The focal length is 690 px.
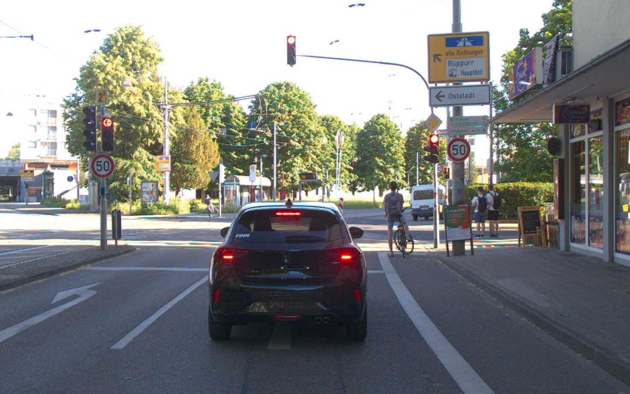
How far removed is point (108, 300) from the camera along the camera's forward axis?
9941 mm

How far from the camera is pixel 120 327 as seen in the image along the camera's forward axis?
26.2 feet

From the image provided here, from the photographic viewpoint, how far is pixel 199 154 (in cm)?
6251

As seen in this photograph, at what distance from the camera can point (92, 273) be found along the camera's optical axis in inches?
532

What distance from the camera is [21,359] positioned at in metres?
6.43

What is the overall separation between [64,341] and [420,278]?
23.9 feet

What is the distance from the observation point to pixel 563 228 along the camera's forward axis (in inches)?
670

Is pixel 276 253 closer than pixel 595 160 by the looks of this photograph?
Yes

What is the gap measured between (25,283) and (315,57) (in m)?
11.9

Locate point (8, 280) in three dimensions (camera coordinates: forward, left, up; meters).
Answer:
(11.12, 4.93, -1.29)

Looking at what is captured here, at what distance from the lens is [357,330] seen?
724cm

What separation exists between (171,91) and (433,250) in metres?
45.4

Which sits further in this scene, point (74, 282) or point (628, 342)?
point (74, 282)

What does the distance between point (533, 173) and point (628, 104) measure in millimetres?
28254

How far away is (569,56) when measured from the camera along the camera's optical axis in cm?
1745

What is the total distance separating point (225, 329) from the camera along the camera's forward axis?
7.21 m

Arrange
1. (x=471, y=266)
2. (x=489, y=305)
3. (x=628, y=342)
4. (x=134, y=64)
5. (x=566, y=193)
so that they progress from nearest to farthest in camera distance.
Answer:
1. (x=628, y=342)
2. (x=489, y=305)
3. (x=471, y=266)
4. (x=566, y=193)
5. (x=134, y=64)

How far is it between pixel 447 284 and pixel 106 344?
6.69 m

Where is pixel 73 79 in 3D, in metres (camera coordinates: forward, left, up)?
(56.80, 19.85, 9.19)

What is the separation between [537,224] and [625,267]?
21.5 ft

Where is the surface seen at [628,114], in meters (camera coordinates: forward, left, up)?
(13.05, -5.92, 1.48)

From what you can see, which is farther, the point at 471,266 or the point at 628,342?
the point at 471,266

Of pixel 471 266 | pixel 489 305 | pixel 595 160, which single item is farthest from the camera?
pixel 595 160
